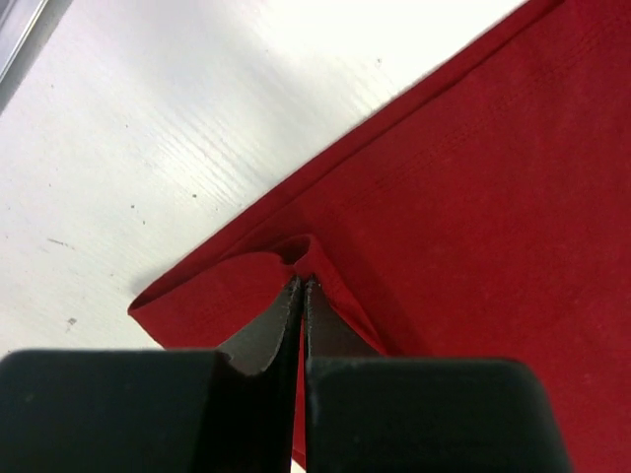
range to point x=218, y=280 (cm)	20
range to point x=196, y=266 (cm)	20
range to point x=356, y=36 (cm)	16
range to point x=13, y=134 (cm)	17
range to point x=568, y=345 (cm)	21
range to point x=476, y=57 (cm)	16
